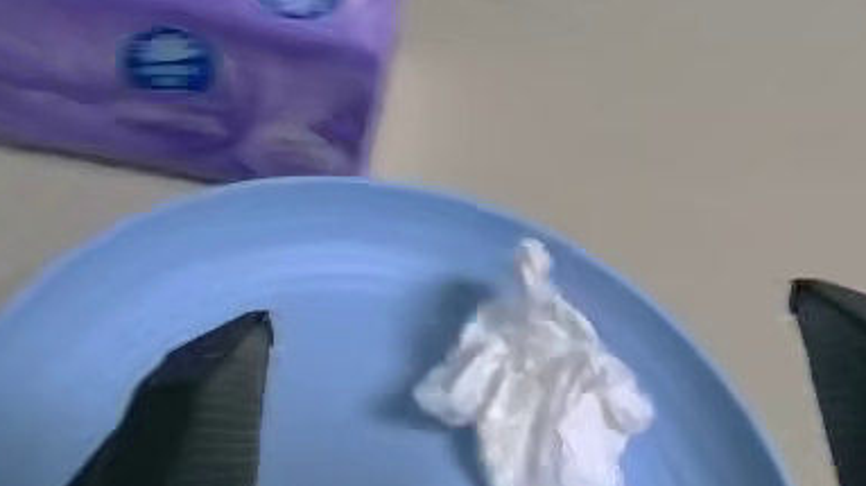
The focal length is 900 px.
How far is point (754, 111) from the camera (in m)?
0.370
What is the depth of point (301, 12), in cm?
22.9
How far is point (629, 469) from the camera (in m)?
0.235
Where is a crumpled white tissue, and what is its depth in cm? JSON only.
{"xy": [539, 398], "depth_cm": 23.2}
